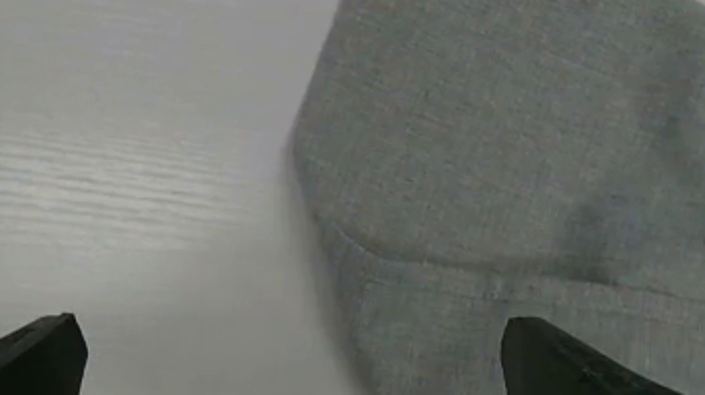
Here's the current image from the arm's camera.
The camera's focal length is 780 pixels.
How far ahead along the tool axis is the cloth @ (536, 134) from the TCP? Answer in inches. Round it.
The cloth @ (536, 134): 6 inches.
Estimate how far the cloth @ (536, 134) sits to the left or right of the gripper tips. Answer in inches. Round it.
Roughly 4 inches right.
